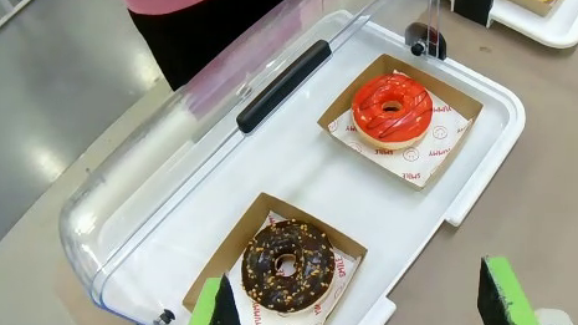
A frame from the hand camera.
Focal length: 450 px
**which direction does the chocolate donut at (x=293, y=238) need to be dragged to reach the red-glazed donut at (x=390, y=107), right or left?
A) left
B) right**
B) right

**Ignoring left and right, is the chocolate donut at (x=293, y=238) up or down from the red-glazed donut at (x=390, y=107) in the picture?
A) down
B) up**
A) down

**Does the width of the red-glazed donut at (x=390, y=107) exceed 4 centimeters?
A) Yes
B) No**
A) Yes

